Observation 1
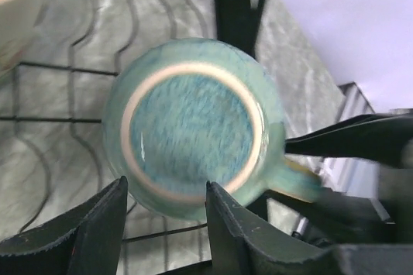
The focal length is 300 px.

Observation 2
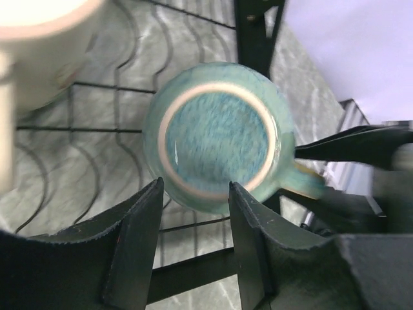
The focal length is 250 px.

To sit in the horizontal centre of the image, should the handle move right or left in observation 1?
left
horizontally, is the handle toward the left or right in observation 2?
right
